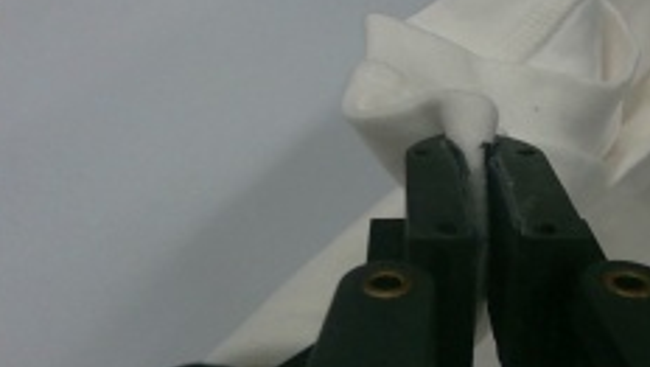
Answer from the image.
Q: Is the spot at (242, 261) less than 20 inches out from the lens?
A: yep
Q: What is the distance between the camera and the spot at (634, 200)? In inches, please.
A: 9.5 inches
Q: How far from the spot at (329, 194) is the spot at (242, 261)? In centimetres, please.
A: 4.5 centimetres
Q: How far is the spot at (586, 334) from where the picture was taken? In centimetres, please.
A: 6.3 centimetres
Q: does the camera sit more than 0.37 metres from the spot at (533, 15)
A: nope
